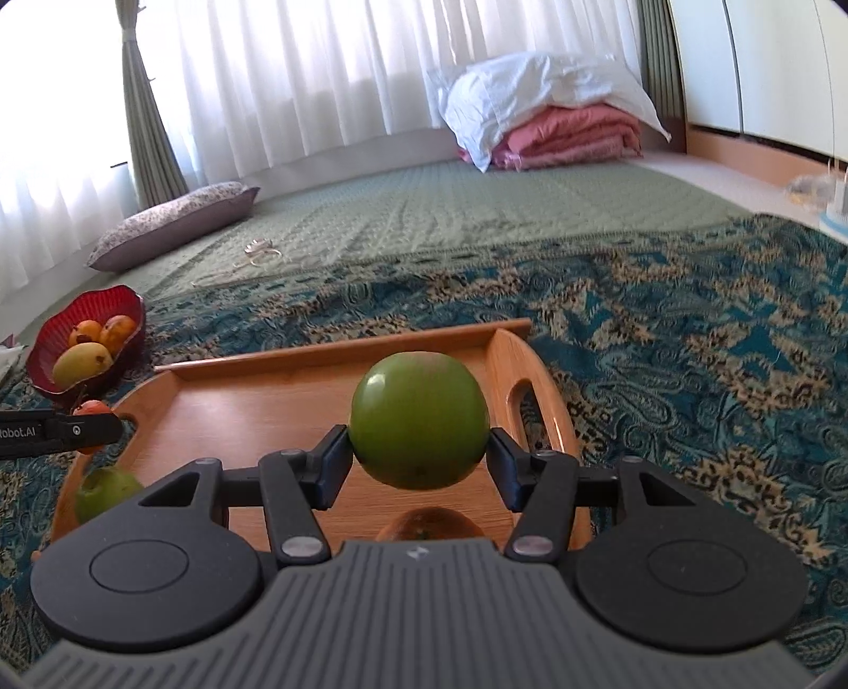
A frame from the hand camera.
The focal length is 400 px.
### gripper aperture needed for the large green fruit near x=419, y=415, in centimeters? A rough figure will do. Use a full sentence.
Width-wise, the large green fruit near x=419, y=415 comes in at 4 centimeters.

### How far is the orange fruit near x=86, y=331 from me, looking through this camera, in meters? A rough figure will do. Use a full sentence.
From the lens, the orange fruit near x=86, y=331 is about 0.42 meters away.

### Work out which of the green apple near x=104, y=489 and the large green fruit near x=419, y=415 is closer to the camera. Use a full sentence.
Of the large green fruit near x=419, y=415 and the green apple near x=104, y=489, the one nearer the lens is the large green fruit.

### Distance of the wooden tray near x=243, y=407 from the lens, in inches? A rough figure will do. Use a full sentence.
From the viewpoint of this photo, the wooden tray near x=243, y=407 is 12 inches away.

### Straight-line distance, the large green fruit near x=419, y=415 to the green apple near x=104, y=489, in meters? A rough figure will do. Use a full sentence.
The large green fruit near x=419, y=415 and the green apple near x=104, y=489 sit about 0.21 meters from each other.

